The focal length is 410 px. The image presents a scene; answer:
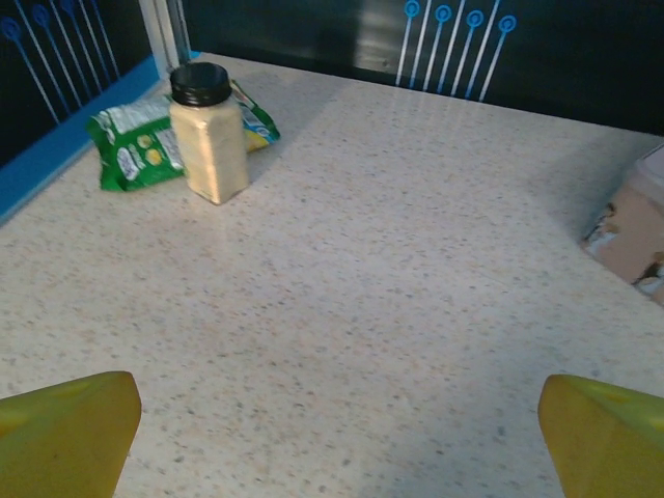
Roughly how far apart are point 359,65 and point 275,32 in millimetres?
120

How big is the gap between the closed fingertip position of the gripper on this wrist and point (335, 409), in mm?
162

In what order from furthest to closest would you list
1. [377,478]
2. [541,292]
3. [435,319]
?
[541,292]
[435,319]
[377,478]

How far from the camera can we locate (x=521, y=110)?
51.9 centimetres

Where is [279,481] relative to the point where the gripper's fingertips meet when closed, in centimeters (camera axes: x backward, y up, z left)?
(-12.2, -9.1, 2.9)

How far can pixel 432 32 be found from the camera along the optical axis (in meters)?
0.483

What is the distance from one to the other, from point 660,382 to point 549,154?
0.259 metres

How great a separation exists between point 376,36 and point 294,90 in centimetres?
12.4

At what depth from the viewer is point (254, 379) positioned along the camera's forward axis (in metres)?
0.252

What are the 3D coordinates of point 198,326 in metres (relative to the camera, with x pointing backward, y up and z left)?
(-0.274, -0.053, 0.091)

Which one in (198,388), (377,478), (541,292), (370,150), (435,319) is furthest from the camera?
(370,150)

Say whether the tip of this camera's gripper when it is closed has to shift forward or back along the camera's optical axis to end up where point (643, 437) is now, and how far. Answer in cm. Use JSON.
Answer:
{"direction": "back", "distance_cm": 3.0}

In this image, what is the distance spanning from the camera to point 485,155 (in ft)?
1.412

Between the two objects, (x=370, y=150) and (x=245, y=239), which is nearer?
(x=245, y=239)

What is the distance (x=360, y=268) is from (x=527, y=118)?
0.325 metres

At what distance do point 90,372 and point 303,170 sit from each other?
24.3cm

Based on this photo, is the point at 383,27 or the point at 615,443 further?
the point at 383,27

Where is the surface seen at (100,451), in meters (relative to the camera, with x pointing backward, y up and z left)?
(-0.080, -0.041, 0.047)

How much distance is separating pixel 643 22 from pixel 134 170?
0.539 m

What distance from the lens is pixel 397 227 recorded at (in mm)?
349

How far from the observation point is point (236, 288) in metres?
0.296

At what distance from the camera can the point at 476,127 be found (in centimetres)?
46.6

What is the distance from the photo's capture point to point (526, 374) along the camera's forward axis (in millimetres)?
266

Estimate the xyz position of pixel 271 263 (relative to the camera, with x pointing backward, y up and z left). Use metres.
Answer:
(-0.314, -0.011, 0.047)

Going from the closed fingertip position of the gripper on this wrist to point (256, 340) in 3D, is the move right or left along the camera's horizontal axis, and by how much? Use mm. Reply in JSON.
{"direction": "left", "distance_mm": 51}

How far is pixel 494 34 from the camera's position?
18.43 inches

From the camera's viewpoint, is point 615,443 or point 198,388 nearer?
point 615,443
